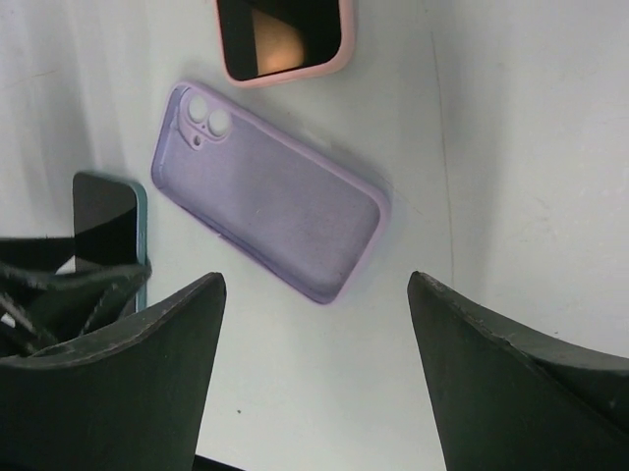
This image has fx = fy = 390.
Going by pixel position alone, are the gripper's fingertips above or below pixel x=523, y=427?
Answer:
above
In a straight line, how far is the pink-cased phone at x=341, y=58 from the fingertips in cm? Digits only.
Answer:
10.8
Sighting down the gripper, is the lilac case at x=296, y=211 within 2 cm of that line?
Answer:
no
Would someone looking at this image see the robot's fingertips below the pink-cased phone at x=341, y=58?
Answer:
yes
